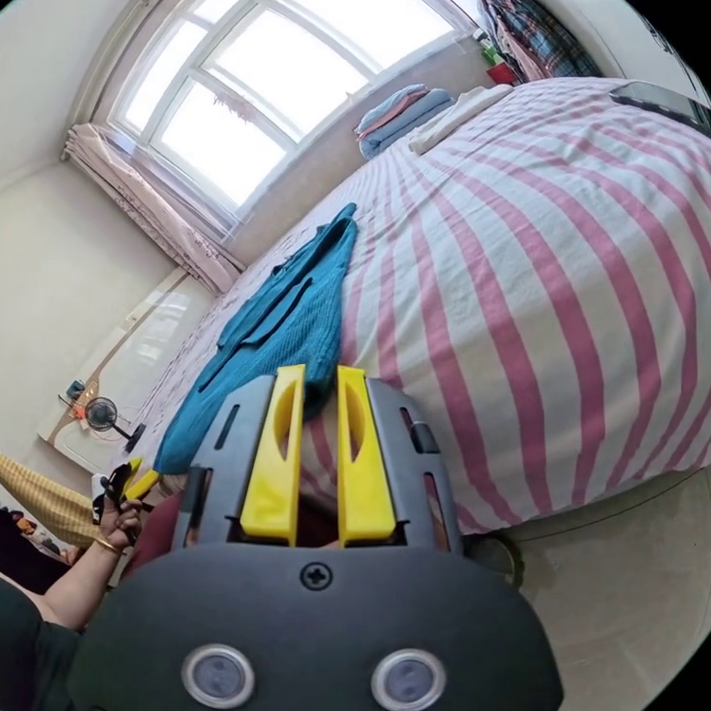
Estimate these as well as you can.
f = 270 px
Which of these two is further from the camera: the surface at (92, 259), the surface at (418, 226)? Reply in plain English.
Depth comparison of the surface at (92, 259) and the surface at (418, 226): the farther is the surface at (92, 259).
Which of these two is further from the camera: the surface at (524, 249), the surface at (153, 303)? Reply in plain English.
Depth comparison of the surface at (524, 249) and the surface at (153, 303): the farther is the surface at (153, 303).
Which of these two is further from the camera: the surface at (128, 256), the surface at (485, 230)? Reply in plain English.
Depth comparison of the surface at (128, 256) and the surface at (485, 230): the farther is the surface at (128, 256).
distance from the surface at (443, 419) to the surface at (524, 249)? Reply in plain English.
The surface at (443, 419) and the surface at (524, 249) sit about 12.4 cm from each other.
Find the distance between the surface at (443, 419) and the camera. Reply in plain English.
The surface at (443, 419) lies at roughly 16.5 cm from the camera.
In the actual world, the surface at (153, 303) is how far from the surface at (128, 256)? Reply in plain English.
From the surface at (153, 303) to the surface at (128, 256) it is 64.4 cm.
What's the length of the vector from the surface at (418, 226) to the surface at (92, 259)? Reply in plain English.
Straight-line distance, the surface at (418, 226) to the surface at (92, 259): 302.7 cm.
